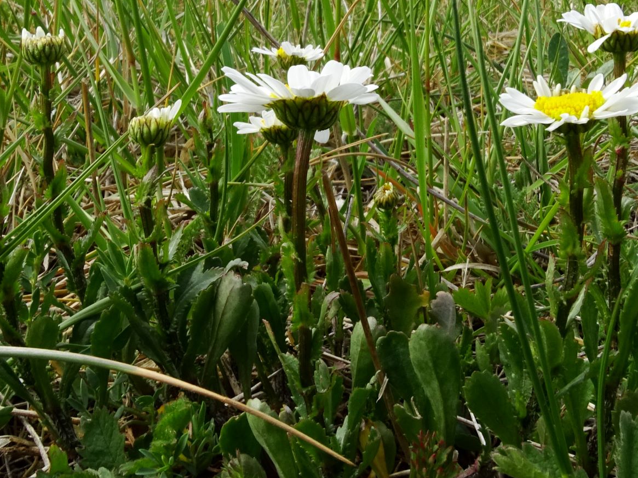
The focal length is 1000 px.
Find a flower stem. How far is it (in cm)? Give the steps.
Position in the image: (300, 254)
Endpoints: (300, 131), (305, 386)
Size in the image = √((305 - 300)² + (386 - 131)²) = 255 px
Actual size ≈ 6.4 cm
Distance = focal length · actual size / size in the image = 1000 · 6.4 / 255 = 25.1 cm
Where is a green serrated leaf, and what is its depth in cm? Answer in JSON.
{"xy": [637, 471], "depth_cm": 22.1}
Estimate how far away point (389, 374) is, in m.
0.26
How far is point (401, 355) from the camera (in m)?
0.25
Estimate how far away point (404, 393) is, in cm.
25.7
